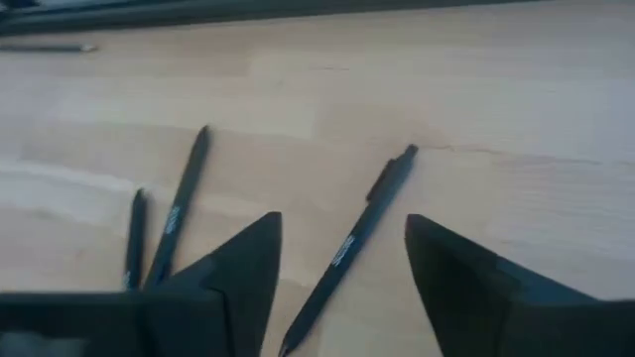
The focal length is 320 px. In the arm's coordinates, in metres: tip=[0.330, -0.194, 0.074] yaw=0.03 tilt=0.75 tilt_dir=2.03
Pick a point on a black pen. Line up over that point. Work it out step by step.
Black pen: pixel (349, 241)
Spot straight below the gripper: (389, 252)
Offset right in the image ~ -0.023 m
Offset up in the image ~ 0.007 m
Image right, in the arm's axes = (cos(yaw), sin(yaw)) = (cos(0.03), sin(0.03)) = (1.000, 0.030)
Image up, in the arm's axes = (-sin(yaw), cos(yaw)) = (-0.030, 1.000)
Move = offset right * image right + offset up * image up = -0.023 * (1.000, 0.030) + 0.007 * (-0.030, 1.000) = (-0.023, 0.006) m
Goal = tip + move = (0.330, -0.194) + (-0.023, 0.006) = (0.307, -0.188) m
Length of the move = sqrt((-0.023)**2 + 0.006**2) = 0.024 m
Lined up before the move (within 0.02 m)? 0.024 >= 0.02, so no
